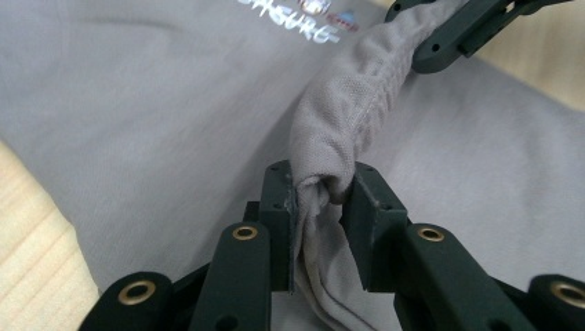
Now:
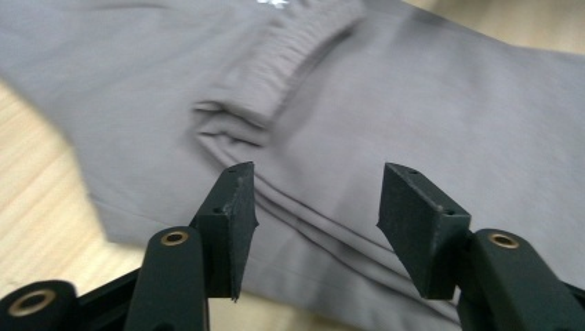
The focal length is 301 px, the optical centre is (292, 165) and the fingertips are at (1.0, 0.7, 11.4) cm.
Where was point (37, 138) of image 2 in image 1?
[20, 190]
